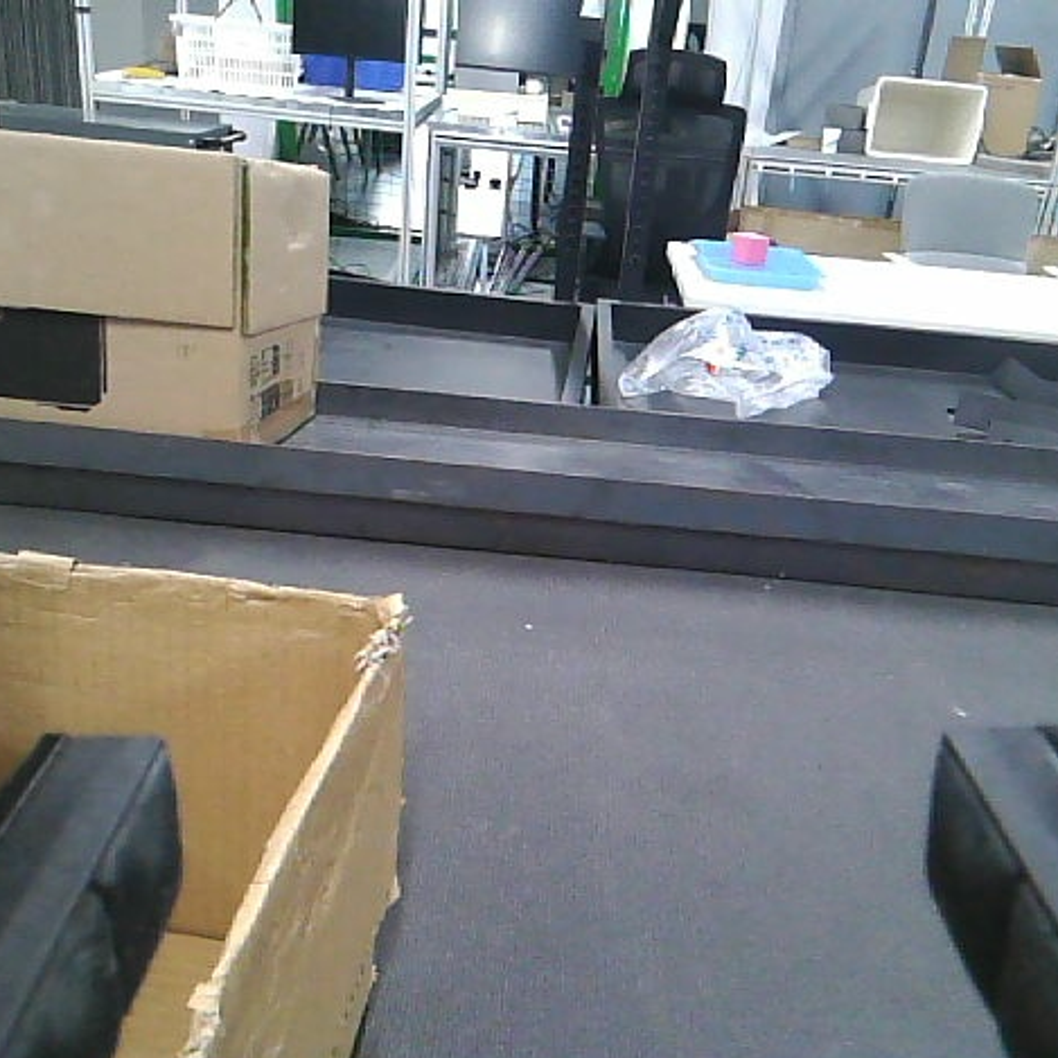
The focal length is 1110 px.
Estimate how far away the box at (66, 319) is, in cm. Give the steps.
Actual size ≈ 22.8 cm
Edges: (56, 421), (84, 140)
Apparent size = √((84 - 56)² + (421 - 140)²) = 282 px
Depth = focal length · actual size / apparent size = 1110 · 22.8 / 282 = 89.7 cm
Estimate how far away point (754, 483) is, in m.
1.113
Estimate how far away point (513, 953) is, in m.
0.544
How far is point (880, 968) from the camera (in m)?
0.552
